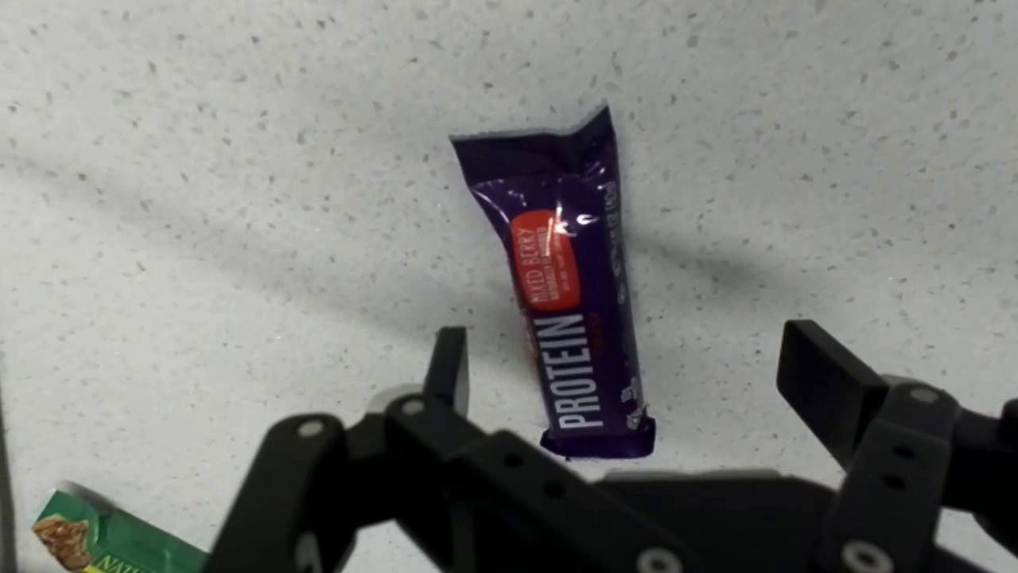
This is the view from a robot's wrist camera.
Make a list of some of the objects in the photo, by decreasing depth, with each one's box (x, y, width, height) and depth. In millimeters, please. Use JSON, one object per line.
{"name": "green granola bar", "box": [33, 490, 173, 83], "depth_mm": 303}
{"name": "purple protein bar", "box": [453, 107, 202, 351], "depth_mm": 179}

